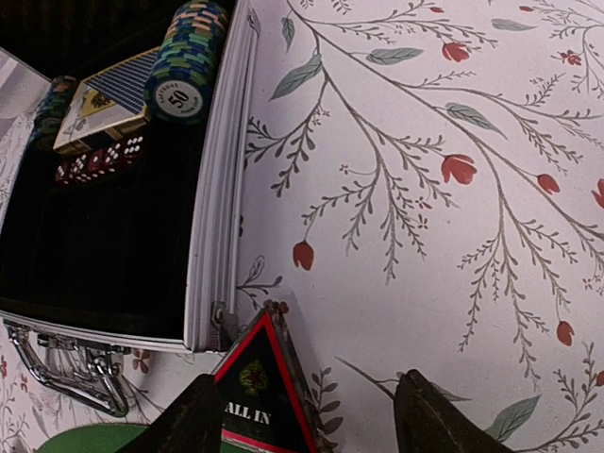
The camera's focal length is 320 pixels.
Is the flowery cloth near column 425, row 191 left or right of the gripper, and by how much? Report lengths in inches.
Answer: Around 1.9in to the right.
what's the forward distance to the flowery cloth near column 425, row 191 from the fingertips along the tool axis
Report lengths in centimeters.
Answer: Approx. 5.5cm.
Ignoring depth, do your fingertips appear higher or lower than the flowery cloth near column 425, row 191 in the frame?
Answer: The fingertips are lower in the frame.
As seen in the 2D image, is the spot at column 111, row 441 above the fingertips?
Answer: No.
